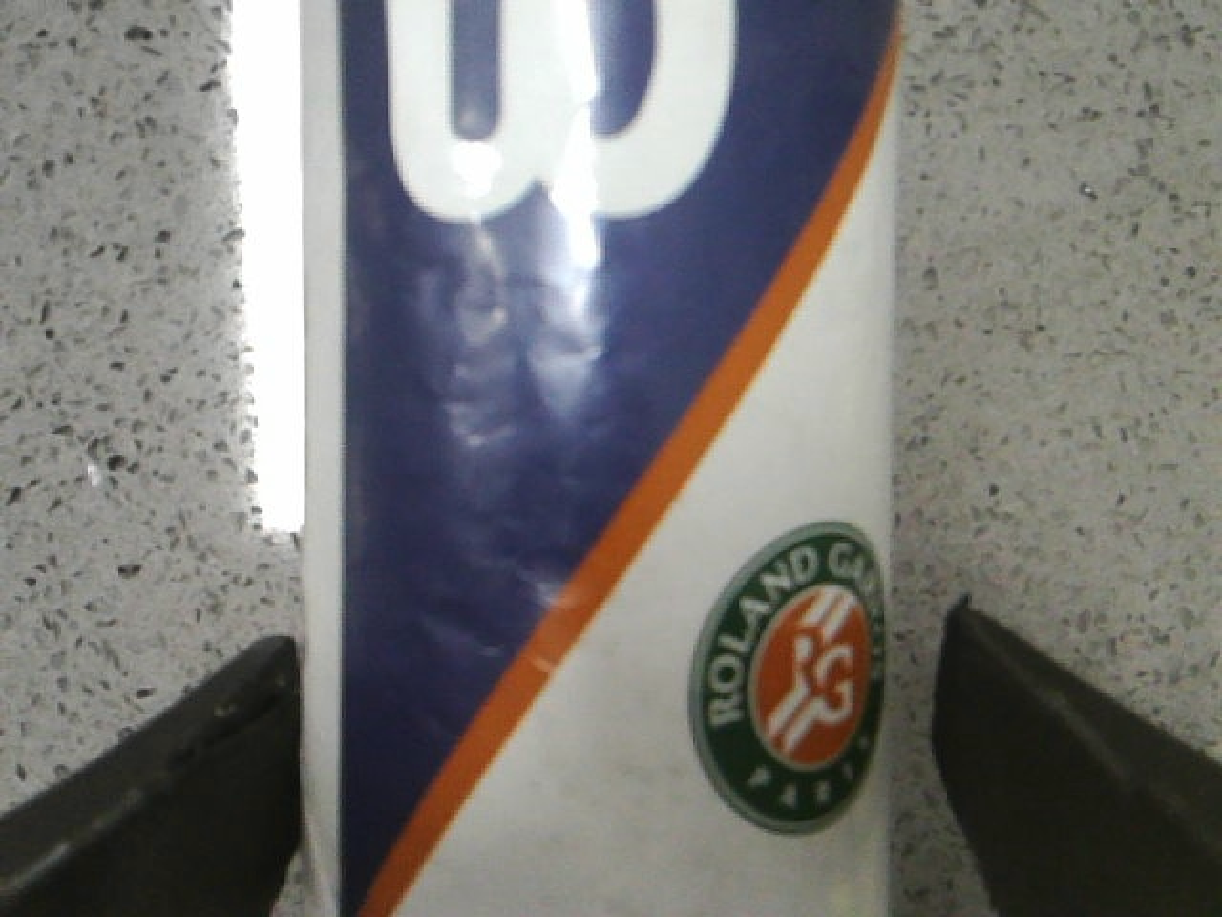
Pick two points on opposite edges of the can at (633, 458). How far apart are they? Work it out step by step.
Real size ≈ 5.2 cm
Edges: (306, 458), (888, 458)
Apparent size = 888 − 306 = 582 px
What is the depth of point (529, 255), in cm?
7.4
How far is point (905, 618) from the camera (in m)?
0.17
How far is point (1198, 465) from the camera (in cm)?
17.1
